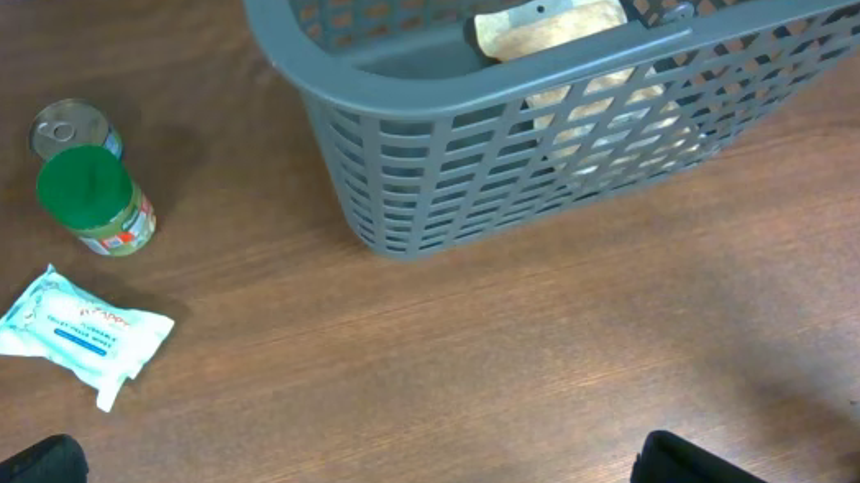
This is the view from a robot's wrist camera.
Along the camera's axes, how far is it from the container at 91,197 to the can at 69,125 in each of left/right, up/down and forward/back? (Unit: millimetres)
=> left: 64 millimeters / up: 79 millimeters / forward: 79 millimeters
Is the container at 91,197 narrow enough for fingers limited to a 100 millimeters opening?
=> yes
